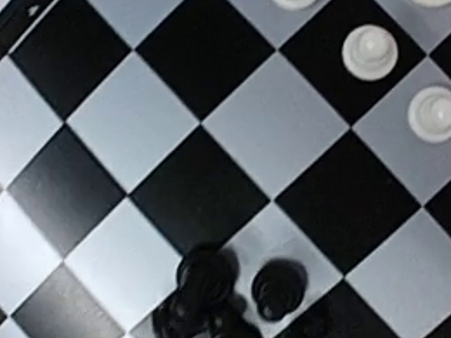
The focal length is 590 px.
Looking through the camera, the chessboard seen at [143, 115] is about 18 cm away.
The distance from the camera to the stray black pawn seen at [278, 292] comes out to 17 cm.
